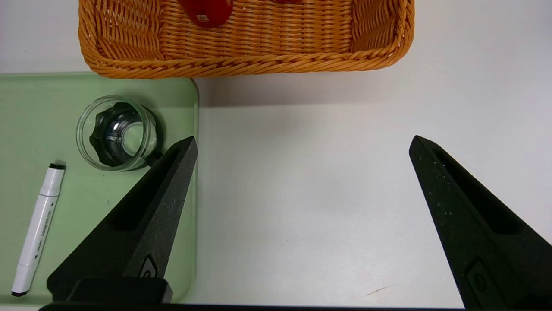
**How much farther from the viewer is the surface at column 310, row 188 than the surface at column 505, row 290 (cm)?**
24.9

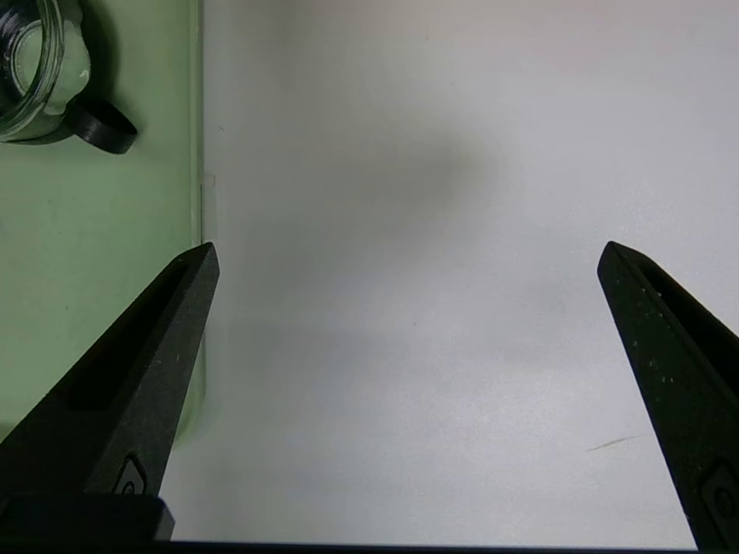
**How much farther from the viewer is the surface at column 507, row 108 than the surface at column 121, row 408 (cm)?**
15.5

